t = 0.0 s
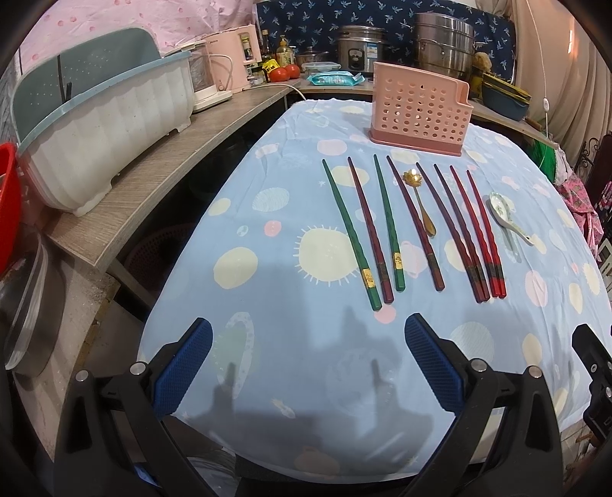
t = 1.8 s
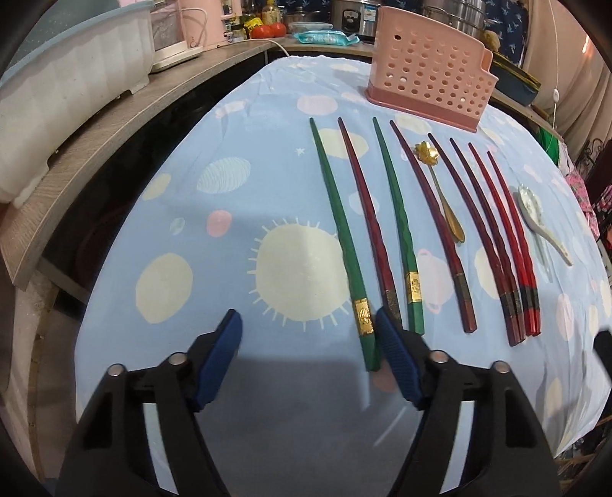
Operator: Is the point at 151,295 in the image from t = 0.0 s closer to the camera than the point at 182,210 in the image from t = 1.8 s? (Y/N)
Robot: N
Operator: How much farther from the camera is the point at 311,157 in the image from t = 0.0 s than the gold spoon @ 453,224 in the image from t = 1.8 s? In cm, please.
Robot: 18.7 cm
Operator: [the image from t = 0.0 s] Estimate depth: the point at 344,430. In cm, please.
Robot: Around 12.4 cm
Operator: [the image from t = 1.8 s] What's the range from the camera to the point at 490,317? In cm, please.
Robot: Around 11.9 cm
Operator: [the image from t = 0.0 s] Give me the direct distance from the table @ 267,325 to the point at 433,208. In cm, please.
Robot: Around 23.5 cm
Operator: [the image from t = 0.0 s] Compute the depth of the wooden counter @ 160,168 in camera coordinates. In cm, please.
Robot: Around 29.7 cm
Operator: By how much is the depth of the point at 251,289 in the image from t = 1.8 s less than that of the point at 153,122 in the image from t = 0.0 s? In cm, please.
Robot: 19.0 cm
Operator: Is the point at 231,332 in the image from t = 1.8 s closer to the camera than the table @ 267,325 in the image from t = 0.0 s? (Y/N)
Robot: Y
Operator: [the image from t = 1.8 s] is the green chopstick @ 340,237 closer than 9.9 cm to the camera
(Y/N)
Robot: N
